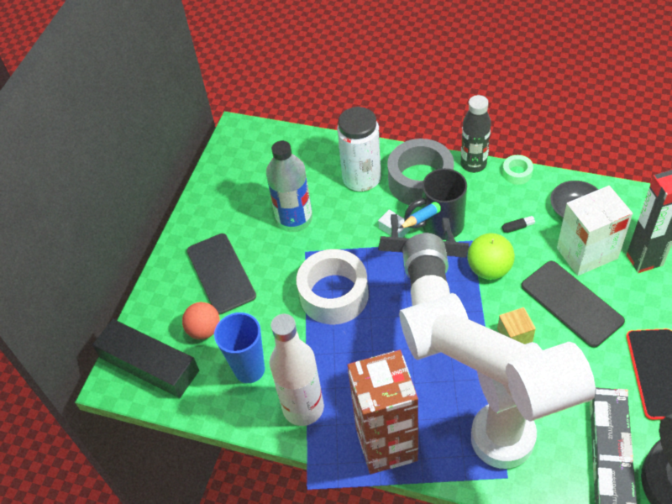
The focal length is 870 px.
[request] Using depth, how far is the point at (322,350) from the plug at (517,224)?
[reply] About 0.38 meters.
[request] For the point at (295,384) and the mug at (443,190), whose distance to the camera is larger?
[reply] It's the mug at (443,190).
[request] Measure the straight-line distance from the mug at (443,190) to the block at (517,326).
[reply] Around 0.27 meters.
